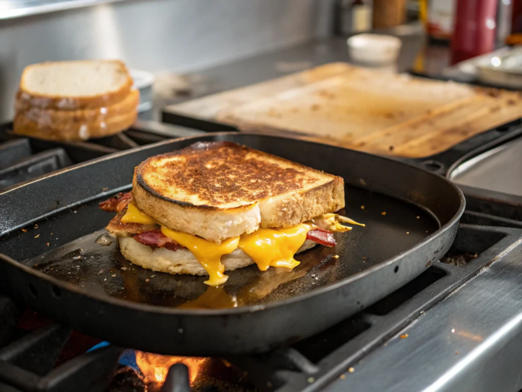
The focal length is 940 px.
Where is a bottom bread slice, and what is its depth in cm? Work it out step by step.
Location: (182, 258)
Edges: (124, 256), (312, 247)
Span in the image = √((312 − 124)² + (256 − 247)²) = 188 px
Real span ≈ 12.6 cm
Depth = focal length × real span ÷ span in the image = 940 × 12.6 ÷ 188 = 63.0 cm
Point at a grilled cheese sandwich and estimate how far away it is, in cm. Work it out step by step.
Location: (225, 211)
Edges: (104, 209), (342, 204)
Span in the image = √((342 − 104)² + (209 − 204)²) = 238 px
Real span ≈ 16.4 cm
Depth = focal length × real span ÷ span in the image = 940 × 16.4 ÷ 238 = 64.8 cm
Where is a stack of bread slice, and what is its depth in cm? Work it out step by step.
Location: (74, 100)
Edges: (15, 106), (138, 94)
Span in the image = √((138 − 15)² + (106 − 94)²) = 124 px
Real span ≈ 11.3 cm
Depth = focal length × real span ÷ span in the image = 940 × 11.3 ÷ 124 = 85.7 cm
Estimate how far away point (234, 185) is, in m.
0.68
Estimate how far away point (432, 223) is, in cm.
69.7
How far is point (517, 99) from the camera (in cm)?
103.2
